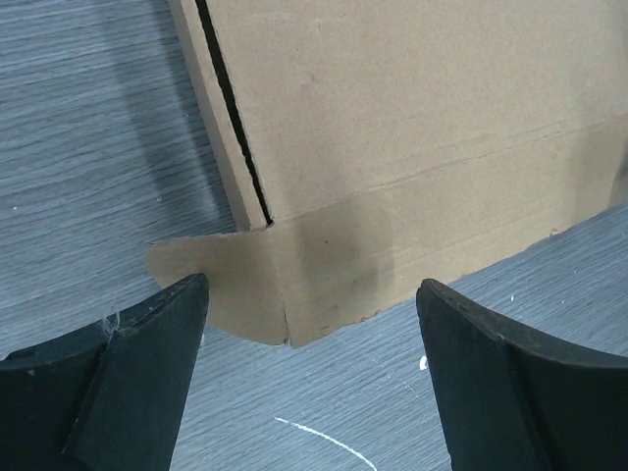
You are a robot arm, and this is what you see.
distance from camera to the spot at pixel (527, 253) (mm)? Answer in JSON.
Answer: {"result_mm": 264}
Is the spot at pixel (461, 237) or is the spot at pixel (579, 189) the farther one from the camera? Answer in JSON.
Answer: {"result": "spot at pixel (579, 189)"}
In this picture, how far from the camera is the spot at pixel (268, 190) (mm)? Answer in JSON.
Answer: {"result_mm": 135}
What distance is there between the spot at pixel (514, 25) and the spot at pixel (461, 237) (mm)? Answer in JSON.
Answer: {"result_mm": 99}
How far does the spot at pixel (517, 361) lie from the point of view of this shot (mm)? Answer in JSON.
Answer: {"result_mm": 76}
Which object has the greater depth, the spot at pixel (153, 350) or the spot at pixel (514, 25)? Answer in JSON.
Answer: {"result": "spot at pixel (514, 25)"}
